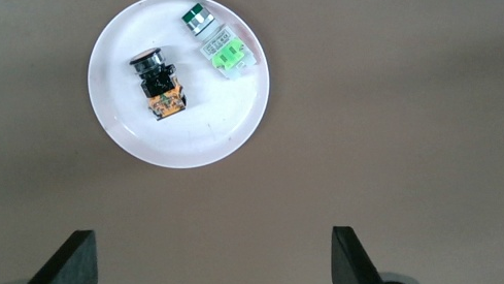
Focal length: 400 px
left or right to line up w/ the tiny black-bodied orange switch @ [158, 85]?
left
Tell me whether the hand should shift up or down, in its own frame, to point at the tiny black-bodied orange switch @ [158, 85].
up
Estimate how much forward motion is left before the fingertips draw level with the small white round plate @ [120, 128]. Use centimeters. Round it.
27 cm
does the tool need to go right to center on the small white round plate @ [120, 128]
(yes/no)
no
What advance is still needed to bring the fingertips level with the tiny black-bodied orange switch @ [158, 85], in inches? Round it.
9 in
